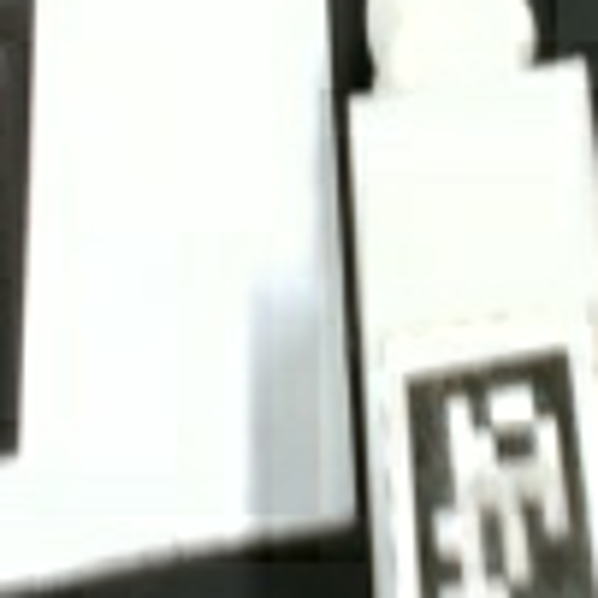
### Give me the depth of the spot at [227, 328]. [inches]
6 inches.

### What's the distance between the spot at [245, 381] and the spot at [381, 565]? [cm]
4 centimetres.

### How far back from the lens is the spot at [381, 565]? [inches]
4 inches.

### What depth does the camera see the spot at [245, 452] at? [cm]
14 centimetres.

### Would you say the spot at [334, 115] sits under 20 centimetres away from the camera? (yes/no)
Yes.

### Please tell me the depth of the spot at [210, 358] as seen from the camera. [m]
0.15 metres.

